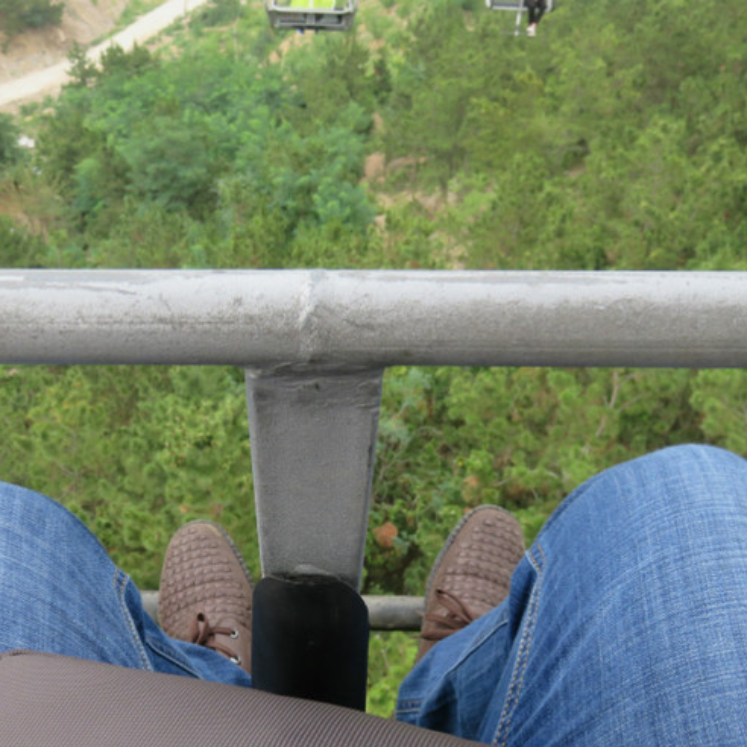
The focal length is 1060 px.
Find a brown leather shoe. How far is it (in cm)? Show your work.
Location: (471, 573)
Edges: (416, 661), (507, 512)
Size in the image = √((507 - 416)² + (661 - 512)²) = 175 px
True size ≈ 16.0 cm
Distance = focal length · true size / size in the image = 1060 · 16.0 / 175 = 96.9 cm
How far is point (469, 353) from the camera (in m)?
0.403
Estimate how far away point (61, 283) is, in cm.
39.9
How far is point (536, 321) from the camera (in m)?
0.398
